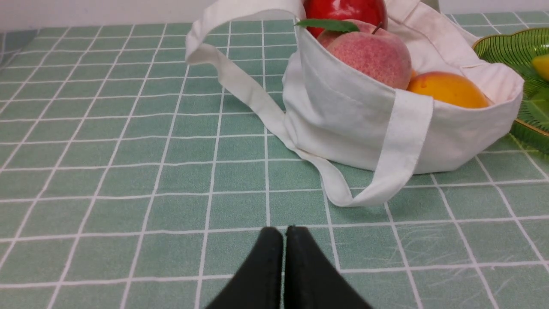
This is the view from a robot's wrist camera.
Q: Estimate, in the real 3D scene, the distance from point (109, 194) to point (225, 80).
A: 15.1 centimeters
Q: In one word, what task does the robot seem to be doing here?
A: Bagging
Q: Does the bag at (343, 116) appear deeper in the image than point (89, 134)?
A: No
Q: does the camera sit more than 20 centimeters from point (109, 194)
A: Yes
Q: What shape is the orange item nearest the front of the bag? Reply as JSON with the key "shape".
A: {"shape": "round"}
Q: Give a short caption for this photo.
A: Fruit in a white cloth bag on a tiled surface
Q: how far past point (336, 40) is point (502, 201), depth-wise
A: 4.1 centimeters
